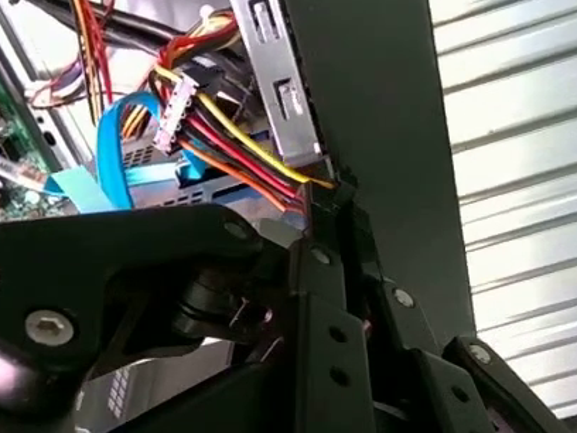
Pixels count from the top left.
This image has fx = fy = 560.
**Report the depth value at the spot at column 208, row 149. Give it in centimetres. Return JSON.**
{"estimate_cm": 15.8}

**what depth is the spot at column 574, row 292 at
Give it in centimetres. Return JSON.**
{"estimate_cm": 43.4}

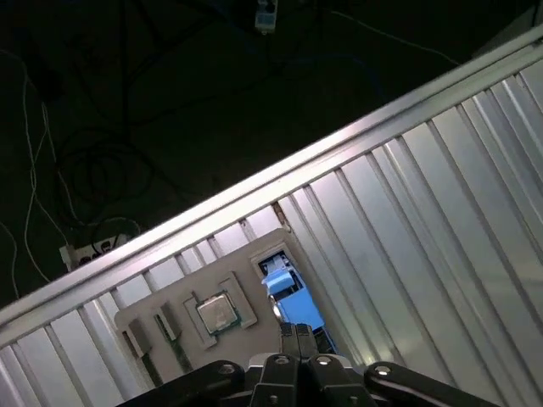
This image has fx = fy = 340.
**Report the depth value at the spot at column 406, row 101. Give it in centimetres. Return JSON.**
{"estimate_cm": 37.7}

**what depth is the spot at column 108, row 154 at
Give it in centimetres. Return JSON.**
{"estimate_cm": 119.2}

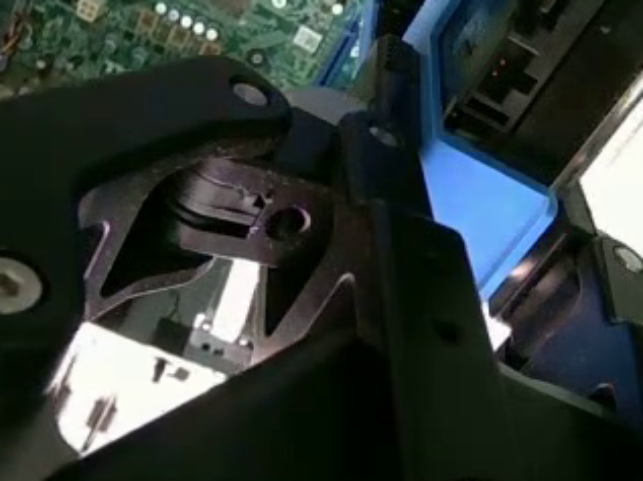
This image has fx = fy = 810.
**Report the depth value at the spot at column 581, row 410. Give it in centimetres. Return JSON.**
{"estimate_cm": 9.1}

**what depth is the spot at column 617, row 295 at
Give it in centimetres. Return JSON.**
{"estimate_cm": 11.5}

